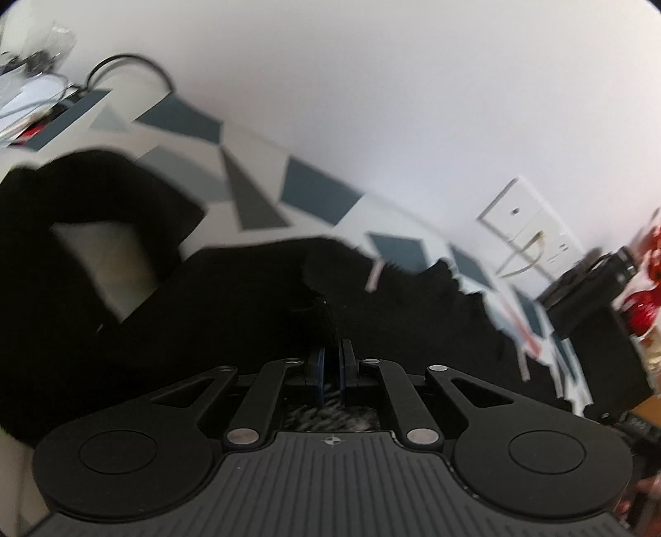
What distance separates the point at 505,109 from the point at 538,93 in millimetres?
64

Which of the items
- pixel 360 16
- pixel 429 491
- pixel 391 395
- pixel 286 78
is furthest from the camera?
pixel 286 78

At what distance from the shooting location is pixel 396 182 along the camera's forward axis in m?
0.407

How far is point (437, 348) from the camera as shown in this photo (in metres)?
0.238

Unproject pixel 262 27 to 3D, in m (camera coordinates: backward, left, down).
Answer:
(-0.262, 0.078, -0.279)

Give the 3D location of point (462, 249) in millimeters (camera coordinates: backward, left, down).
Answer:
(-484, -220, -37)

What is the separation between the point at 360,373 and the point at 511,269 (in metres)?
0.535

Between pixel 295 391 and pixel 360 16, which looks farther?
pixel 360 16

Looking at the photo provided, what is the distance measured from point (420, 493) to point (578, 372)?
0.713m

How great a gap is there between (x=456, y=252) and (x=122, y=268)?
0.444 m

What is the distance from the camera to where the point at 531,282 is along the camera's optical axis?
54.1 cm

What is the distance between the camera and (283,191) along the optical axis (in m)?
0.303

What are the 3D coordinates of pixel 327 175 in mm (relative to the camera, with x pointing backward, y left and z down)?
(-387, 4, -126)

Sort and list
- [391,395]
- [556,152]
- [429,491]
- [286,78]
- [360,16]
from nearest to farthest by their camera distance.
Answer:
[429,491]
[391,395]
[360,16]
[286,78]
[556,152]

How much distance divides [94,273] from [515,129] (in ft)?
1.609

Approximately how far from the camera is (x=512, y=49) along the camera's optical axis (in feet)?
0.863

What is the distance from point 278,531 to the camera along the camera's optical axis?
0.113 ft

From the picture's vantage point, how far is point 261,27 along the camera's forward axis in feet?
0.859

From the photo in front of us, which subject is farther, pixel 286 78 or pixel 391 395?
pixel 286 78

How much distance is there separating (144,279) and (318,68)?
0.298 metres

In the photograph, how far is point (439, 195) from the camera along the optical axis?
42.0 cm

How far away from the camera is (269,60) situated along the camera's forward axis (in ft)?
0.960

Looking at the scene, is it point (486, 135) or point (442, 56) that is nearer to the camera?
point (442, 56)
